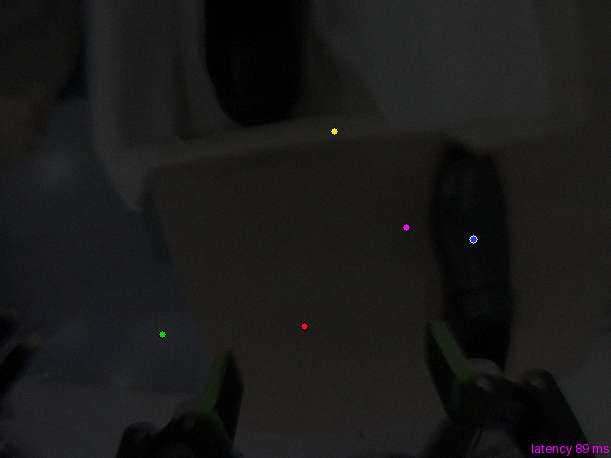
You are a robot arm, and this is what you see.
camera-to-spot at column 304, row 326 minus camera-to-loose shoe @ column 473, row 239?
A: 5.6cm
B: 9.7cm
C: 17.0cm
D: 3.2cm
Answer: B
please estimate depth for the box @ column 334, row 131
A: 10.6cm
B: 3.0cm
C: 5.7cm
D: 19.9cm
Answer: D
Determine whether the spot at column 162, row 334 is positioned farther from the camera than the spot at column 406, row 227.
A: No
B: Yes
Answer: B
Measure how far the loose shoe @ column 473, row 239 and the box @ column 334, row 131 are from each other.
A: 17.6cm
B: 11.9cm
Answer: A
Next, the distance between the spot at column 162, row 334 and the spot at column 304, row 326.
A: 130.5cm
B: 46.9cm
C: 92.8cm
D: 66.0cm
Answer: A
